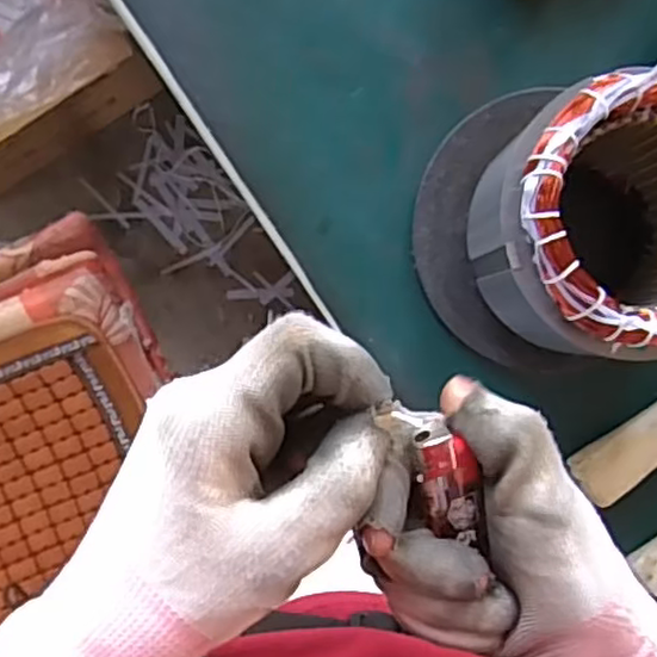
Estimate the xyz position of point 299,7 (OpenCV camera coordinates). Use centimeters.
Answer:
(-1.8, -22.0, 56.5)

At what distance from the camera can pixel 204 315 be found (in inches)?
49.97

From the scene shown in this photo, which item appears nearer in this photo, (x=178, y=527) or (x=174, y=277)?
(x=178, y=527)

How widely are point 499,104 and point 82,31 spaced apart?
0.515 metres

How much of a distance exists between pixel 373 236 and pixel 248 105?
125 millimetres

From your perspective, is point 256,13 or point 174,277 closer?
point 256,13

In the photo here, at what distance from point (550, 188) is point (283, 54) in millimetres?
255

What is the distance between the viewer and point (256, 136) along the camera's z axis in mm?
567

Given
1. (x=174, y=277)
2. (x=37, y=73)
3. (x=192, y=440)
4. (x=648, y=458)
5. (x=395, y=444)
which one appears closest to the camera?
(x=192, y=440)

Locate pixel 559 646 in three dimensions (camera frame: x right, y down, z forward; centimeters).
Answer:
(7.8, 10.7, 24.8)

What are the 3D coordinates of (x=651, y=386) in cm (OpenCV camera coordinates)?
(23.4, 4.2, 54.3)

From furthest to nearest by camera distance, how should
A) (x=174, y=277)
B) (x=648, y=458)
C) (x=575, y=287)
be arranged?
(x=174, y=277), (x=648, y=458), (x=575, y=287)

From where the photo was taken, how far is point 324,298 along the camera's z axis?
57.1 cm

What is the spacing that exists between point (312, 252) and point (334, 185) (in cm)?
4.9

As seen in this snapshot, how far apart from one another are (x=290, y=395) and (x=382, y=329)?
34.9cm

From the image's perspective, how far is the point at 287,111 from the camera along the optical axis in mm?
567

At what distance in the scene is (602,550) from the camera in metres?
0.245

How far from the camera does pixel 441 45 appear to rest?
0.562m

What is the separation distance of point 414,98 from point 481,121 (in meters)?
0.051

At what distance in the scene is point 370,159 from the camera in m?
0.563

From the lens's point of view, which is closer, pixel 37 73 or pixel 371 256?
pixel 371 256

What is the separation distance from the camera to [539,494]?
235 mm

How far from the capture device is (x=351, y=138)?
0.565 metres
